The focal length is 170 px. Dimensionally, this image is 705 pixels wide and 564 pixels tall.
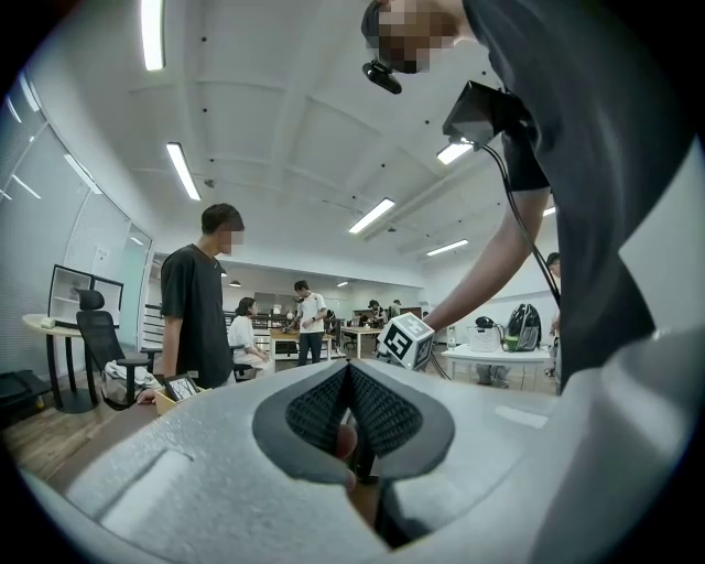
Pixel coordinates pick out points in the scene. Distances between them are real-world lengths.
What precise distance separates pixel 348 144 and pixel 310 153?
71.7 centimetres

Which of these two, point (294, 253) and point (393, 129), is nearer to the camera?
point (393, 129)

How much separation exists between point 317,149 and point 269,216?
2.23 metres

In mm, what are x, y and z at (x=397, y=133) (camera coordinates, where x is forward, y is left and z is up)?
(2037, -756, 2297)

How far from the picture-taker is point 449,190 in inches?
103.68

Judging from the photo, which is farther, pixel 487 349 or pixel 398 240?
pixel 398 240

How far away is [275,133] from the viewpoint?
2053 mm

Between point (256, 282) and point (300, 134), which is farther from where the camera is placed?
point (256, 282)

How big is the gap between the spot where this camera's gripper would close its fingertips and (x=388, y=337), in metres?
0.21

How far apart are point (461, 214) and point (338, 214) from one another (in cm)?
313.6

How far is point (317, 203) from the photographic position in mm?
3781

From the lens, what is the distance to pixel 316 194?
3.53 m

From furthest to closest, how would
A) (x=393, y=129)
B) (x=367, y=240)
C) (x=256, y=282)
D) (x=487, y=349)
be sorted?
(x=256, y=282) → (x=367, y=240) → (x=393, y=129) → (x=487, y=349)

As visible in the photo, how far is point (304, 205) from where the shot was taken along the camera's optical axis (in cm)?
383.2

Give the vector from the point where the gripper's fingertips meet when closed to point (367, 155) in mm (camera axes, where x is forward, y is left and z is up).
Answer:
(2428, -324, 2277)

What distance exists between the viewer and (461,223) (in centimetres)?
385.3

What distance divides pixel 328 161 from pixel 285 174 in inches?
37.36

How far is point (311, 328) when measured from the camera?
2.49m

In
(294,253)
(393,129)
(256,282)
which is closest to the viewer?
(393,129)

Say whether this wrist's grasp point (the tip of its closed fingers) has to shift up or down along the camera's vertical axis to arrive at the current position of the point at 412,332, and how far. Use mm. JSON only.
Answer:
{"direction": "down", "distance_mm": 36}

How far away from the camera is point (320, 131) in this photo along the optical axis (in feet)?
6.92

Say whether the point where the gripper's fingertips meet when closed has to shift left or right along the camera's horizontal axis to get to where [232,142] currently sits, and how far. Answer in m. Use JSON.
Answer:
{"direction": "left", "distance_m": 2.009}

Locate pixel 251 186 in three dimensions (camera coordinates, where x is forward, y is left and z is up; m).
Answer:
(2.962, 2.060, 2.001)

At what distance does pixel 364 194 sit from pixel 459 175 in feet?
6.55

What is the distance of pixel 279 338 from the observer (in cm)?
249.2

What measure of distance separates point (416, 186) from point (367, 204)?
122.2 centimetres

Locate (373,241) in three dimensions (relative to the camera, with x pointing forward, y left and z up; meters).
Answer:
(5.362, -0.834, 1.286)
